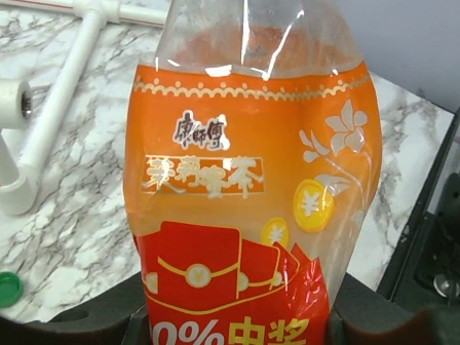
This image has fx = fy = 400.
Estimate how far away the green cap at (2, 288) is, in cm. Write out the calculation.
Physical size ~ 3.1 cm
Edge pixels: (2, 272), (2, 307)
Size in pixels = 307 - 272 = 35 px
Depth = focal length * physical size / size in pixels = 400 * 3.1 / 35 = 35.4 cm
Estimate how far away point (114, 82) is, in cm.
55.4
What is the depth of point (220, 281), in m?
0.074
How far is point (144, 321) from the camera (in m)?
0.077
